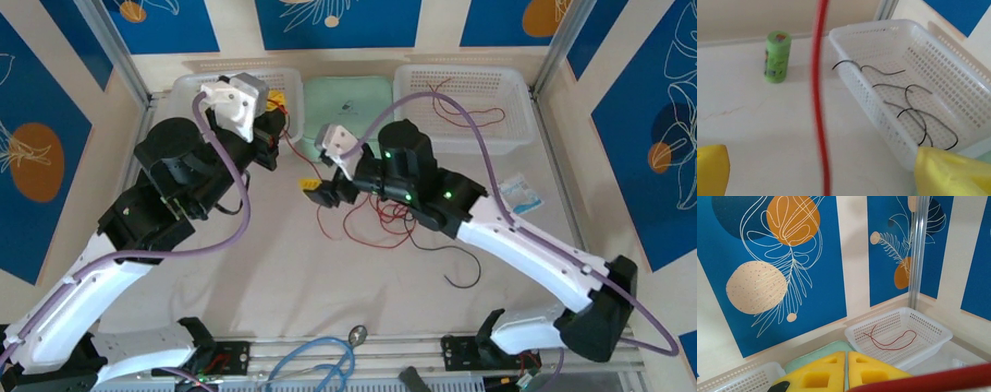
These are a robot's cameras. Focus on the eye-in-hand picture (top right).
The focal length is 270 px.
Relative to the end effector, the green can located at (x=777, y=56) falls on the left.
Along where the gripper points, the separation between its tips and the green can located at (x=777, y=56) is 40.7 cm.
